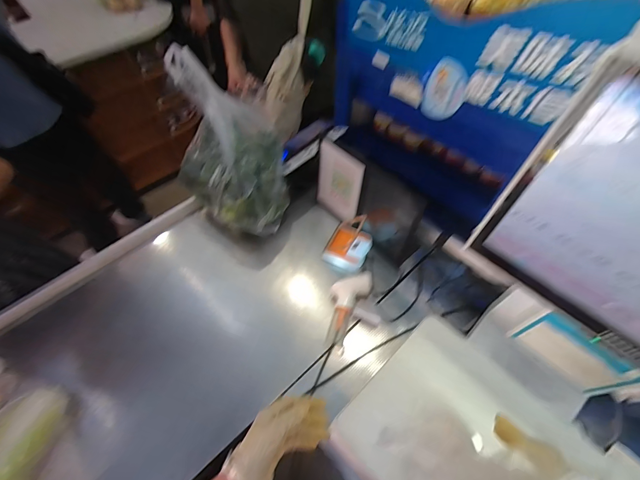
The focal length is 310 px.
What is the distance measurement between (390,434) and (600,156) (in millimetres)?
334

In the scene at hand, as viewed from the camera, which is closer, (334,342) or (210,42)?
(334,342)

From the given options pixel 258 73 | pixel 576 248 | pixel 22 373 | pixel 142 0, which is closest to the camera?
pixel 576 248

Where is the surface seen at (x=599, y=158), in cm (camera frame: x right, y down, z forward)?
(26.1, -7.6, 28.7)

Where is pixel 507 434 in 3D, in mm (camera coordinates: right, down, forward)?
(204, 212, 336)

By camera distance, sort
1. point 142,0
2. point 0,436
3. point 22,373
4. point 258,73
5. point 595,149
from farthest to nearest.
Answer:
point 142,0
point 258,73
point 22,373
point 0,436
point 595,149

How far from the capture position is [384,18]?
0.583 meters

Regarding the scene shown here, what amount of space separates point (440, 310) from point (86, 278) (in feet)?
2.806

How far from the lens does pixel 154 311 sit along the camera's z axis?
755 millimetres

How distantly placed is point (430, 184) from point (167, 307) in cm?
81.8

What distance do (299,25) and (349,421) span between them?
104.8cm

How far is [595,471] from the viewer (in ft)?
1.693

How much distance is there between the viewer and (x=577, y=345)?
16.06 inches

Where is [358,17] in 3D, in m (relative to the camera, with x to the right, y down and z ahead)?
(0.078, -0.447, 0.619)

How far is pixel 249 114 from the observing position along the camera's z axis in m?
0.680

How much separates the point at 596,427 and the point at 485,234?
1.481 ft

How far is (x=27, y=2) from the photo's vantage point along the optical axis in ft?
5.065

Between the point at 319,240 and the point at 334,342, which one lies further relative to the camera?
the point at 319,240

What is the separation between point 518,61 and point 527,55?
0.043 feet

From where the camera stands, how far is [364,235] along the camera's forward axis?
0.747m

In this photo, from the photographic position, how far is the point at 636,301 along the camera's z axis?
0.983 feet

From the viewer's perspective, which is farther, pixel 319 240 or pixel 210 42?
pixel 210 42

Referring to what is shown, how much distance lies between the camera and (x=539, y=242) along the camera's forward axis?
1.131ft
